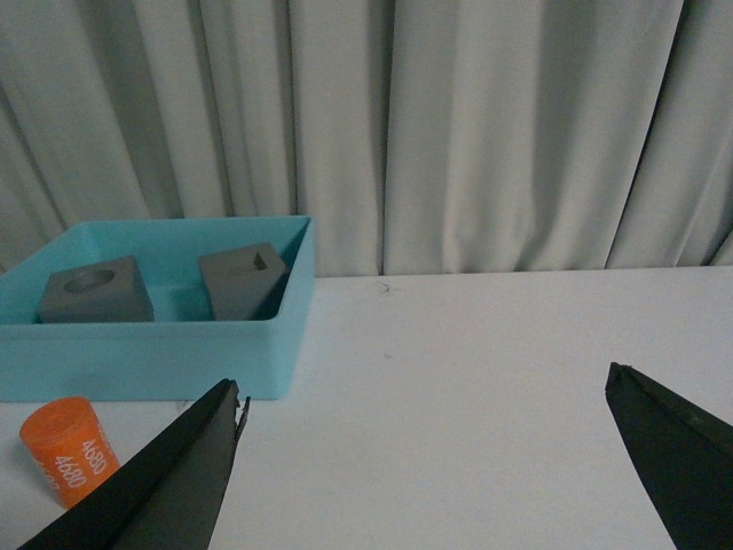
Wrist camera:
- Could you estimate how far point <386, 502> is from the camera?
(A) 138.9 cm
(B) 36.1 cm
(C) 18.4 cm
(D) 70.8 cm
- (B)
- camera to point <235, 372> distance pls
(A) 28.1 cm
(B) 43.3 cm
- (B)
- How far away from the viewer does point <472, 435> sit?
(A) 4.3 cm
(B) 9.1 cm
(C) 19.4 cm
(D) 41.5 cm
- (D)
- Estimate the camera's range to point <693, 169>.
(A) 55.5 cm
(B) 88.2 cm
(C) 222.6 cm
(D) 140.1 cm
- (A)
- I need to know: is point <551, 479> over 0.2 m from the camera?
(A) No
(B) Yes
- (B)
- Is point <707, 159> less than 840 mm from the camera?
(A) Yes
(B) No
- (A)
